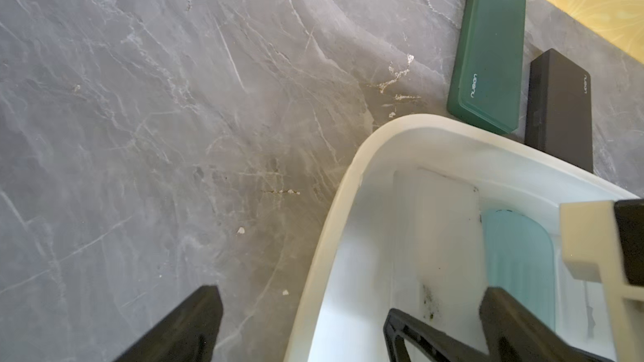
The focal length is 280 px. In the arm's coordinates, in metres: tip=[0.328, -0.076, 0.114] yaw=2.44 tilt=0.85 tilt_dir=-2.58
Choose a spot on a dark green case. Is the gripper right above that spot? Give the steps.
Dark green case: pixel (486, 51)
Going straight down, the gripper lands at: (324, 290)
Error right in the picture ~ 0.190 m
Error up in the picture ~ 0.204 m
Picture right, in the arm's axes = (cos(yaw), sin(yaw)) = (cos(2.44), sin(2.44)) = (-0.764, 0.645)
Picture up, in the arm's axes = (-sin(yaw), cos(yaw)) = (-0.645, -0.764)
Move = error right * picture right + error up * picture up = 0.190 * (-0.764, 0.645) + 0.204 * (-0.645, -0.764) = (-0.277, -0.033) m
Target = tip + move = (0.328, -0.076) + (-0.277, -0.033) = (0.051, -0.109) m
Length of the move = sqrt((-0.277)**2 + (-0.033)**2) = 0.279 m
Lined up (within 0.02 m)? 0.279 >= 0.02, so no
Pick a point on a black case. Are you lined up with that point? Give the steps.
Black case: pixel (558, 107)
Going straight down, the gripper lands at: (324, 290)
Error right in the picture ~ 0.283 m
Error up in the picture ~ 0.156 m
Picture right, in the arm's axes = (cos(yaw), sin(yaw)) = (cos(2.44), sin(2.44)) = (-0.764, 0.645)
Picture up, in the arm's axes = (-sin(yaw), cos(yaw)) = (-0.645, -0.764)
Move = error right * picture right + error up * picture up = 0.283 * (-0.764, 0.645) + 0.156 * (-0.645, -0.764) = (-0.317, 0.063) m
Target = tip + move = (0.328, -0.076) + (-0.317, 0.063) = (0.011, -0.013) m
Length of the move = sqrt((-0.317)**2 + 0.063**2) = 0.323 m
Lined up (within 0.02 m)? 0.323 >= 0.02, so no
